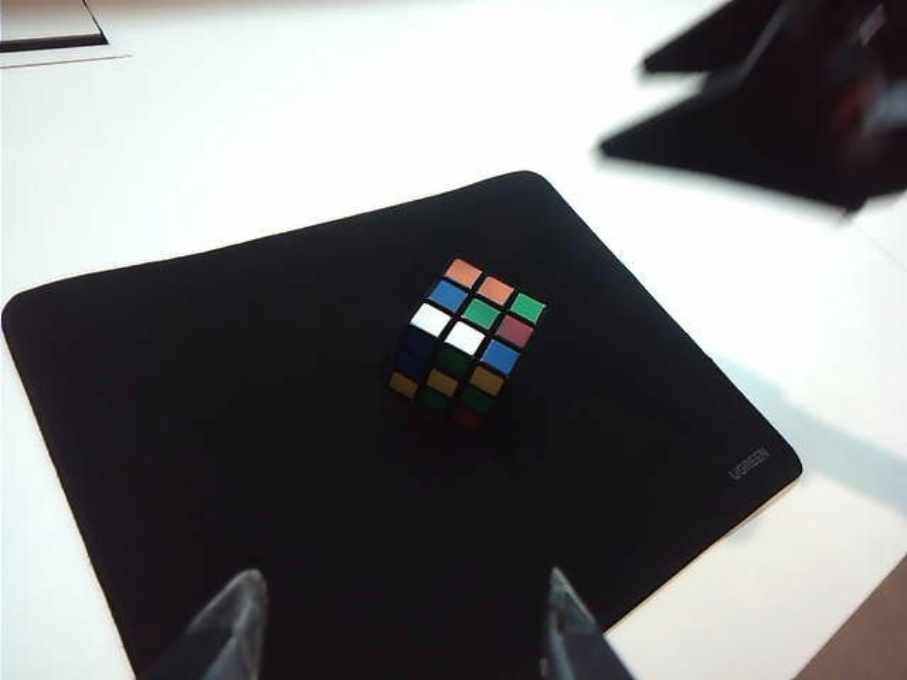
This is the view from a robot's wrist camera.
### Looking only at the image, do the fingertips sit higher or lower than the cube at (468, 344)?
lower

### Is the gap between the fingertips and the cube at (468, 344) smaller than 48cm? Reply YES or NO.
YES

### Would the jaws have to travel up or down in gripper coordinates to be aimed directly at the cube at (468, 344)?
down

